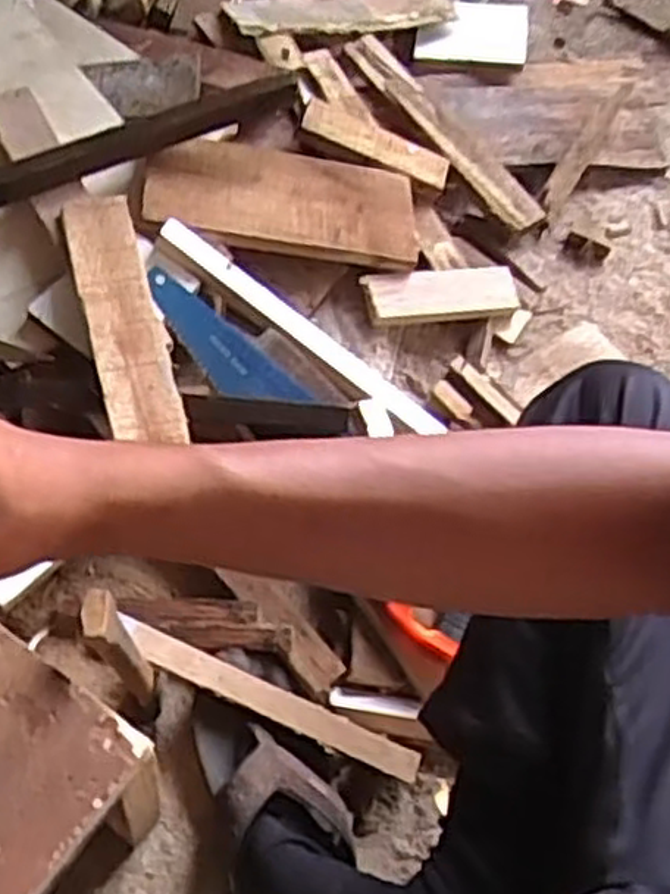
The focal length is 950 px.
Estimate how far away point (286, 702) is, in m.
0.727
